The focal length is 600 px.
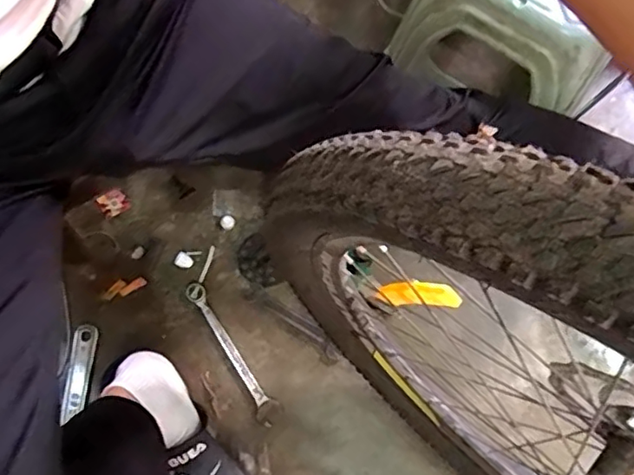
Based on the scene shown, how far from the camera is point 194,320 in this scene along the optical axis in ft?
2.636

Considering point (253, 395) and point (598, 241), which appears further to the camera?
point (253, 395)

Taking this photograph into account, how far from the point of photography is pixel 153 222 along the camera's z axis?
0.850 metres

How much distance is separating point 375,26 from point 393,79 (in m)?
0.424

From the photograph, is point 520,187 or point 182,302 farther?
point 182,302

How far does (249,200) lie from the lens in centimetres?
84.5

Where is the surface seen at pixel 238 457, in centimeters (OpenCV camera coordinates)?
(-10.0, 28.1, 76.2)

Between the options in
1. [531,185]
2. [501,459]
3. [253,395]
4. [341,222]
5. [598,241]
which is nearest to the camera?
[598,241]

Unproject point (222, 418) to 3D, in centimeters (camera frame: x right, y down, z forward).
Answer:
(-12.4, 23.6, 77.6)

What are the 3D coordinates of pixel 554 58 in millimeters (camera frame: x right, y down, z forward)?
(283, -213, 712)

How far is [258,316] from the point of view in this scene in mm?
814

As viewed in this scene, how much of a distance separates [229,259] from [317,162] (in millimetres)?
508

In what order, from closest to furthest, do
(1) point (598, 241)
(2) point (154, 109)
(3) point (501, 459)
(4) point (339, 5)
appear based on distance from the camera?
(1) point (598, 241), (2) point (154, 109), (3) point (501, 459), (4) point (339, 5)

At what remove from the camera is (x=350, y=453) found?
77.4 cm

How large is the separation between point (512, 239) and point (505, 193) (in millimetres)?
19

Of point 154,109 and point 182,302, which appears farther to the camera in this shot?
point 182,302

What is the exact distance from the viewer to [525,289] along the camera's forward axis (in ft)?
0.738

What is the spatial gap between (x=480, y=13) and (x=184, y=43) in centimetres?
37.6

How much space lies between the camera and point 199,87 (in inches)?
21.20

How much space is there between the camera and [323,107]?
1.945 feet

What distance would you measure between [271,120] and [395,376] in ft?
1.082

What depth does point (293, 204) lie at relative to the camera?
14.83 inches

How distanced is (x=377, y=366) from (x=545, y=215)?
50.3 centimetres
